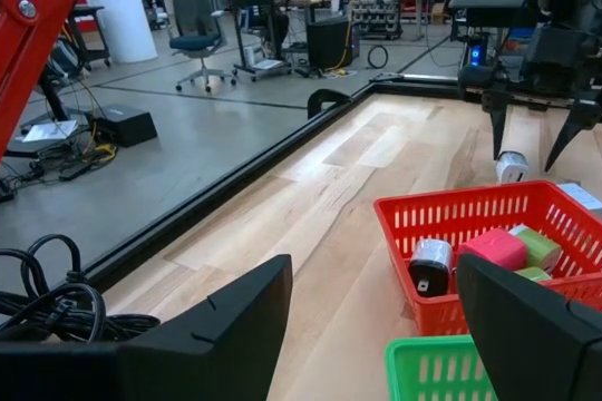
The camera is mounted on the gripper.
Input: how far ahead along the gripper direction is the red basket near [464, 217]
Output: 18.5 centimetres forward.
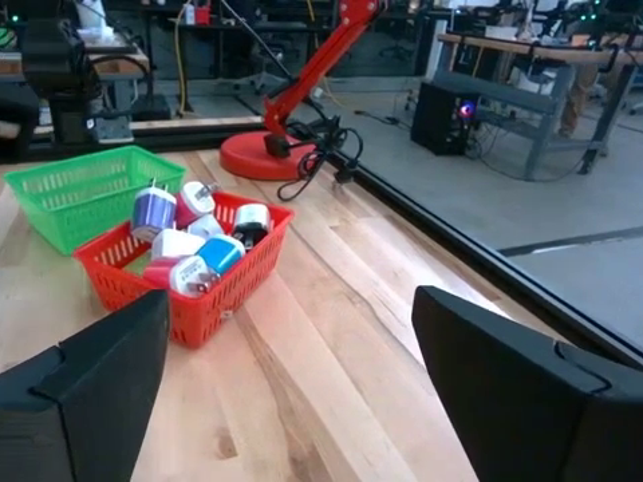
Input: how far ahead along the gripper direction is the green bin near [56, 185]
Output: 36.4 centimetres forward.
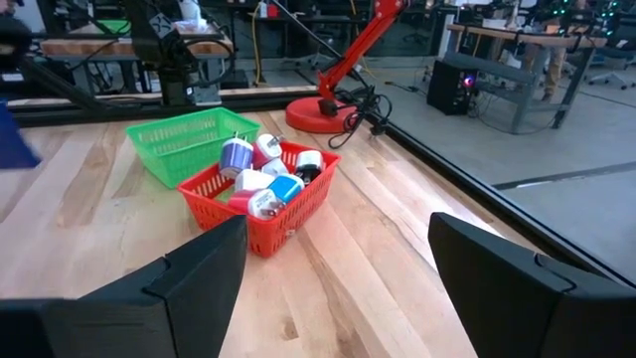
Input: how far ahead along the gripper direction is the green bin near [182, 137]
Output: 38.3 centimetres forward.
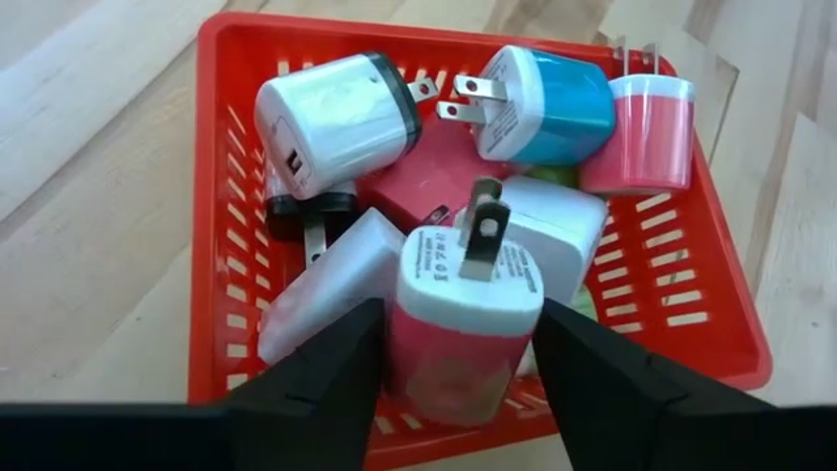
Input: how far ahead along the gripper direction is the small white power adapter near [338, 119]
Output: 0.6 centimetres forward.
